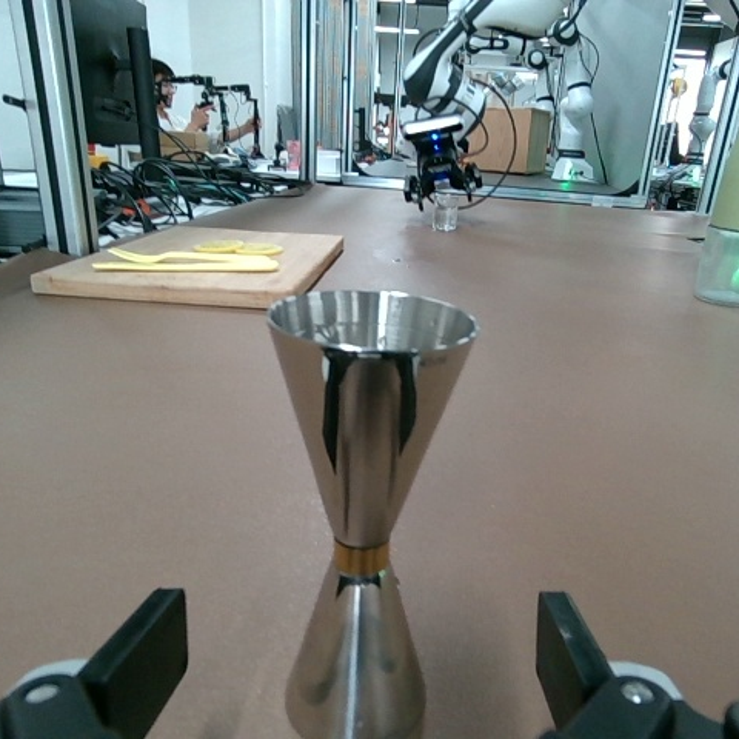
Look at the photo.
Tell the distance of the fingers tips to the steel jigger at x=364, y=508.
0.042 meters.
